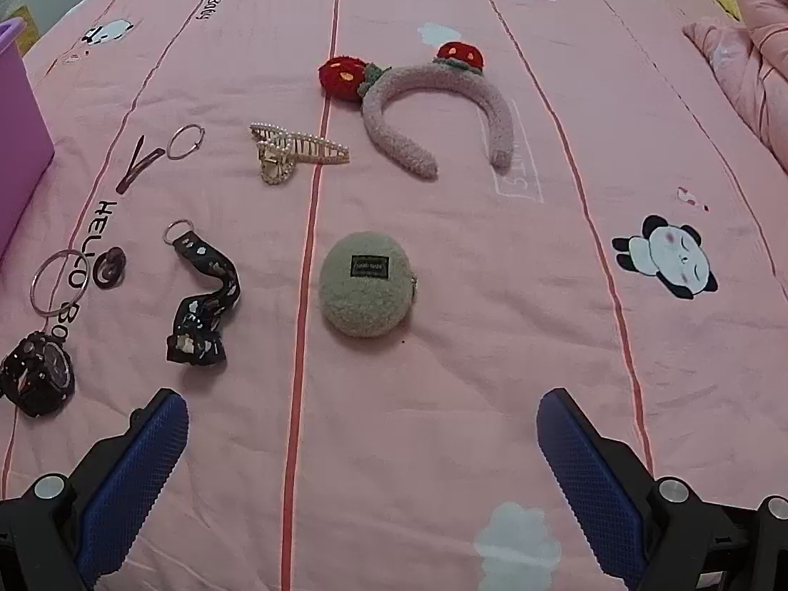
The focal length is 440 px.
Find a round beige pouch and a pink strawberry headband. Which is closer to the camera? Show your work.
Round beige pouch: at (368, 293), depth: about 28.4 cm
Pink strawberry headband: at (433, 77), depth: about 43.8 cm
Compare the depths: 28.4 < 43.8
Closer: round beige pouch
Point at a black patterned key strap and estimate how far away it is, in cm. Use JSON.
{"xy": [204, 307], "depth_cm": 30.3}
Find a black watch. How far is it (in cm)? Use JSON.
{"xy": [33, 371], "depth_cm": 25.6}
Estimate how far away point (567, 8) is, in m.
0.59
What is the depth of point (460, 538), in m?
0.23
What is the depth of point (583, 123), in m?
0.43
